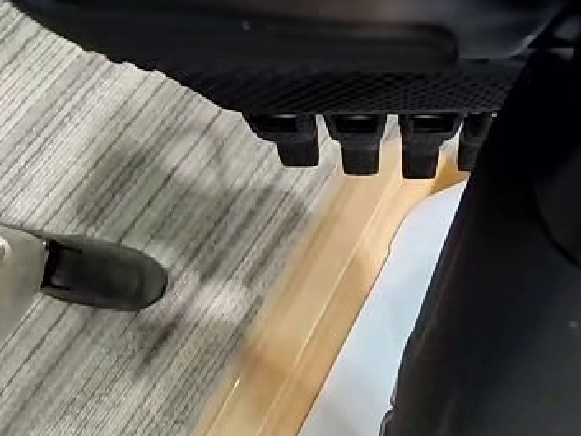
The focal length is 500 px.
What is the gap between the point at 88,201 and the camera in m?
0.57

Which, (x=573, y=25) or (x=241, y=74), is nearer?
(x=573, y=25)

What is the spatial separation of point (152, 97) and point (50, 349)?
0.27 m

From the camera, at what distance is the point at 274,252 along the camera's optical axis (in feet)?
1.97

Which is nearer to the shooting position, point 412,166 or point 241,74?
point 241,74

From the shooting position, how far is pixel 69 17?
6.9 cm

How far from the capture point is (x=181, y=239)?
582mm

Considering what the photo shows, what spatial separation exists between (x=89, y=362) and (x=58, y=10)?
1.811 ft

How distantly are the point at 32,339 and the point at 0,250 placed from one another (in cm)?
26.0

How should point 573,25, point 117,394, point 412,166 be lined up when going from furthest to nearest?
point 117,394, point 412,166, point 573,25

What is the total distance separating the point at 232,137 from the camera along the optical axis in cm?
59.3

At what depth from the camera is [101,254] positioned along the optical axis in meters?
0.56

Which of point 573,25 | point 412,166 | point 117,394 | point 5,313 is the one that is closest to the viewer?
point 573,25

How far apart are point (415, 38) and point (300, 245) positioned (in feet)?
1.81

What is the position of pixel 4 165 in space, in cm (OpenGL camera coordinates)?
(-27.3, 5.2, -56.0)

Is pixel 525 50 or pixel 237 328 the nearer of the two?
pixel 525 50

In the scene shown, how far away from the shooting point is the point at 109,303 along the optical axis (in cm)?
55.9

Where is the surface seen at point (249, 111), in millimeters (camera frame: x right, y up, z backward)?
(-7, 21, -100)

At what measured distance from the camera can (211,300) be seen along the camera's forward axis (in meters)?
0.59

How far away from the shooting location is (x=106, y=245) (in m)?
0.56

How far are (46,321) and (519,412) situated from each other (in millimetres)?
556

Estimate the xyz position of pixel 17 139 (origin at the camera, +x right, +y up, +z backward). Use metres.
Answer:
(-0.263, 0.079, -0.562)

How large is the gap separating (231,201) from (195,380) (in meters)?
0.20
